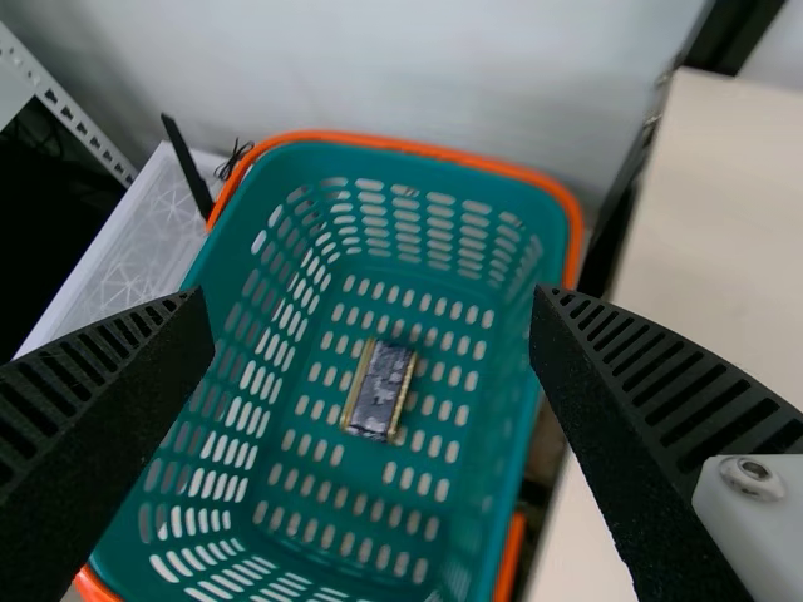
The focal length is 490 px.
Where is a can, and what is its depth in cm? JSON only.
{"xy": [380, 393], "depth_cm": 46.8}
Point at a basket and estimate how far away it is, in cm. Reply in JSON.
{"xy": [388, 148], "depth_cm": 42.5}
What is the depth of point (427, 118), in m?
0.59
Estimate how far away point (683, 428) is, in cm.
7.9
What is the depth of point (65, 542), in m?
0.08
